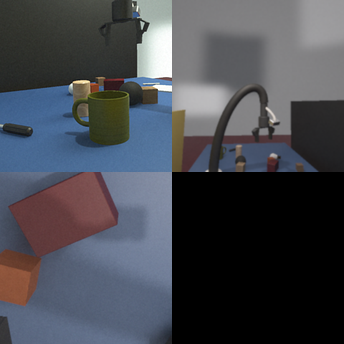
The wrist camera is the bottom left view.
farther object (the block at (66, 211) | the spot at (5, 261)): spot at (5, 261)
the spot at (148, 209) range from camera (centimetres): 26.6
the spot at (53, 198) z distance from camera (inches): 9.0
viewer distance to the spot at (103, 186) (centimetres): 24.2
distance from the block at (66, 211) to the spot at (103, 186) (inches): 1.6
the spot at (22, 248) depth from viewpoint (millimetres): 297
